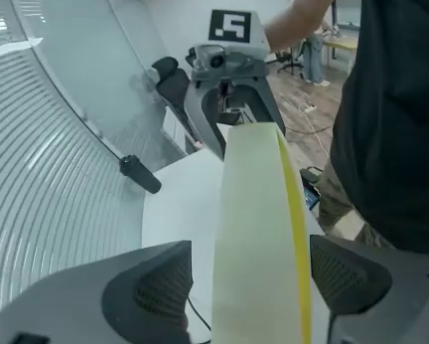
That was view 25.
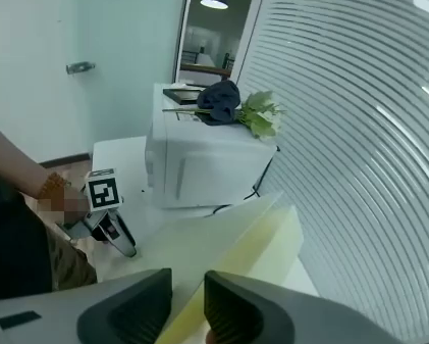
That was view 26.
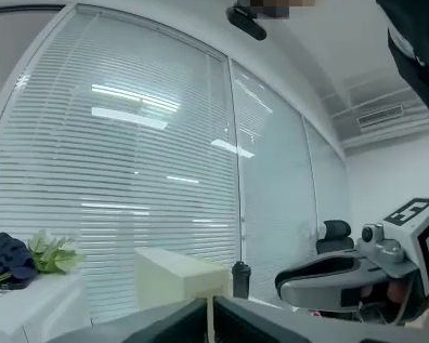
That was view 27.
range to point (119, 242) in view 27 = 0.476 m
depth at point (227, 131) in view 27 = 0.959 m
